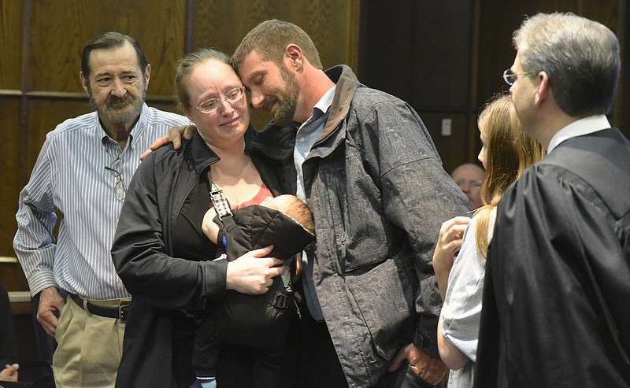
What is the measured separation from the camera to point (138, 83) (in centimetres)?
596

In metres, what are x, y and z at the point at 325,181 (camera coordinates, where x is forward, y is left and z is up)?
(4.42, -0.03, 0.03)

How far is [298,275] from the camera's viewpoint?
455cm

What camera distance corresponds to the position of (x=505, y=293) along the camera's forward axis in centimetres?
288

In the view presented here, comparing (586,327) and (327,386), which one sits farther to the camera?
(327,386)

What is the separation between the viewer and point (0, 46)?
7.80m

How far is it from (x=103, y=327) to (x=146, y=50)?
2.92 metres

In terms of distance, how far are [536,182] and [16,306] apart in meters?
5.32

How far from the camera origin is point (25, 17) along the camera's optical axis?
25.5 ft

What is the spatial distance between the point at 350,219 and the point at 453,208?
0.98 feet

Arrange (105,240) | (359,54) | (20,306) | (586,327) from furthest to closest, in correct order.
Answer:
1. (359,54)
2. (20,306)
3. (105,240)
4. (586,327)

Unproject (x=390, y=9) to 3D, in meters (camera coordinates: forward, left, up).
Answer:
(11.45, -0.53, 1.30)

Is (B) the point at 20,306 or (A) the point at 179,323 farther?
(B) the point at 20,306

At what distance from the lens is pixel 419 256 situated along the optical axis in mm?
4160

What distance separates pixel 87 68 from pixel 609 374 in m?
3.61

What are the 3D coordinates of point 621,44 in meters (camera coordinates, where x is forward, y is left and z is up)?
(10.55, -1.99, 0.97)

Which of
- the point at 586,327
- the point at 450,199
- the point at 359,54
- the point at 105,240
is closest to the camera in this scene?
the point at 586,327

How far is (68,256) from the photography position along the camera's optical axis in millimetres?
5660

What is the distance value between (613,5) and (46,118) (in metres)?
4.26

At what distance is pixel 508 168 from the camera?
3.46 m

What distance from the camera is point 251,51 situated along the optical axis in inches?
186

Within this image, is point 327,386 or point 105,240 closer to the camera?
point 327,386

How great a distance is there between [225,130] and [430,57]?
23.1 ft
